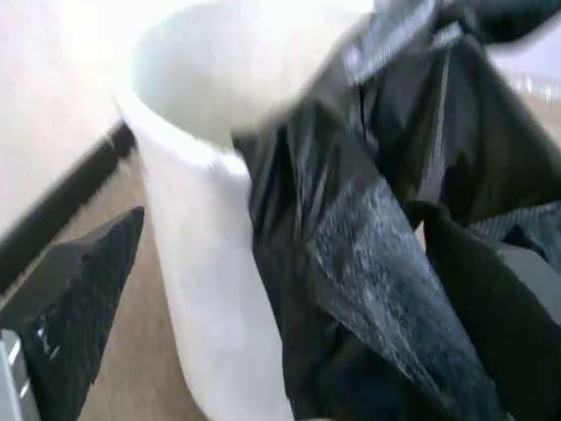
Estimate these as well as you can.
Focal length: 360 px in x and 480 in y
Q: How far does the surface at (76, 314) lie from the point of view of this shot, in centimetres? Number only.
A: 8.2
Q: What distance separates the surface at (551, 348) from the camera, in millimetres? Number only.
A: 82
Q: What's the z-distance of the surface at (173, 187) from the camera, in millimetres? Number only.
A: 205
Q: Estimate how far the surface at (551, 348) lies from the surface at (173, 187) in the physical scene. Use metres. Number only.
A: 0.176
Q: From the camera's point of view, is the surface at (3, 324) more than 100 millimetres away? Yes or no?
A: no
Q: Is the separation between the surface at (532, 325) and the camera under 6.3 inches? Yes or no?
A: yes
